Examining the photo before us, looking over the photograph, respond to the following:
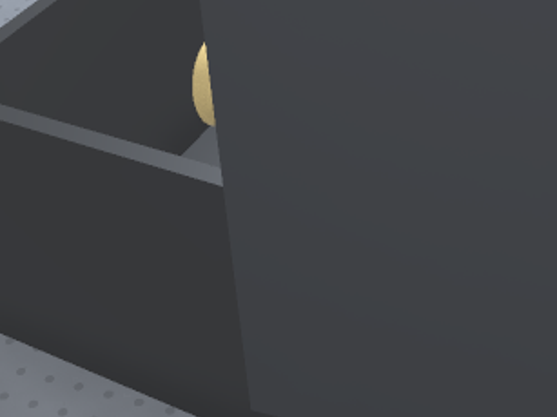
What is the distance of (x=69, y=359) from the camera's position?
562 millimetres

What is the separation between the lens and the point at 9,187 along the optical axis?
0.48 meters

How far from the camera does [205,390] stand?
1.670 feet

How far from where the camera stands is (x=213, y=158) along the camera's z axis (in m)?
0.70

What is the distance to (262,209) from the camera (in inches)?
12.75
